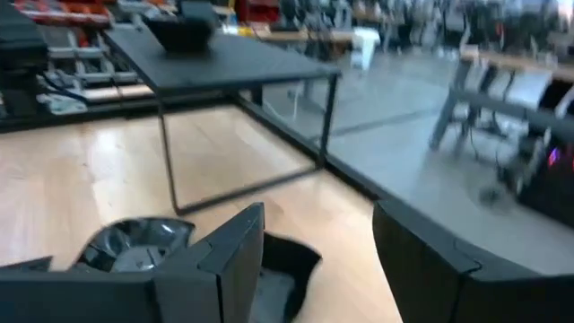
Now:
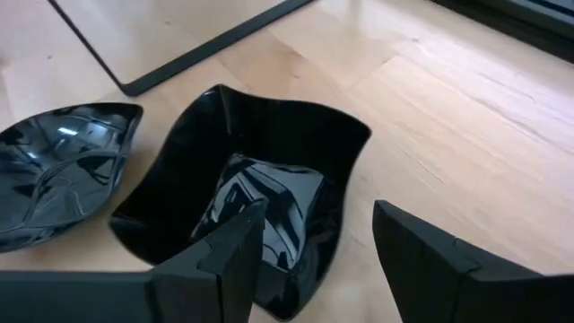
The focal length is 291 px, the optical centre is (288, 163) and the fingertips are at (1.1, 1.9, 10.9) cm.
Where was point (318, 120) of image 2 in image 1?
[292, 246]
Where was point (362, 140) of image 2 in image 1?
[314, 260]
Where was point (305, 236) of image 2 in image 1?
[283, 314]
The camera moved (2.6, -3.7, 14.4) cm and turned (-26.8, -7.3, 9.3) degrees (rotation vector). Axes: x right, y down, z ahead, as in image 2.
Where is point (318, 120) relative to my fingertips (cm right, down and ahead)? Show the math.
Match in image 1: (292, 246)
Lens distortion: small
Without the rotation = (292, 246) rotated by (26.8, 7.3, -9.3) degrees = (332, 103)
Disparity in y = 103 − 120 = -17 px
Pixels from centre = 103 − 163 = -60 px
Depth = (focal length × move down − pixels from centre × move ahead) ÷ disparity = (291 × (-3.7) − (-60) × 14.4) ÷ (-17) = (-1076.7 − (-864)) ÷ (-17) = -212.7 ÷ (-17) = 12.5 cm
Right of the camera = (x − centre x) × depth ÷ focal length = (318 − 288) × 12.5 ÷ 291 = 1.3 cm
Down from the camera = (y − centre y) × depth ÷ focal length = (120 − 163) × 12.5 ÷ 291 = -1.8 cm
From the fingertips = (right, down, depth) − fingertips = (1.3, -1.8, 12.5) − (1.1, 1.9, 10.9) = (0.2, -3.7, 1.6) cm
Is that point where the fingertips would close? no
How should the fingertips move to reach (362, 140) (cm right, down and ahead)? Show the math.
Match in image 1: (314, 260)
Lens distortion: small
Without the rotation = (314, 260) rotated by (26.8, 7.3, -9.3) degrees = (355, 113)
Disparity in y = 113 − 140 = -27 px
Pixels from centre = 113 − 163 = -50 px
Depth = (focal length × move down − pixels from centre × move ahead) ÷ disparity = (291 × (-3.7) − (-50) × 14.4) ÷ (-27) = (-1076.7 − (-720)) ÷ (-27) = -356.7 ÷ (-27) = 13.2 cm
Right of the camera = (x − centre x) × depth ÷ focal length = (362 − 288) × 13.2 ÷ 291 = 3.4 cm
Down from the camera = (y − centre y) × depth ÷ focal length = (140 − 163) × 13.2 ÷ 291 = -1.0 cm
From the fingertips = (right, down, depth) − fingertips = (3.4, -1.0, 13.2) − (1.1, 1.9, 10.9) = (2.3, -2.9, 2.3) cm
Is that point where the fingertips would close? no
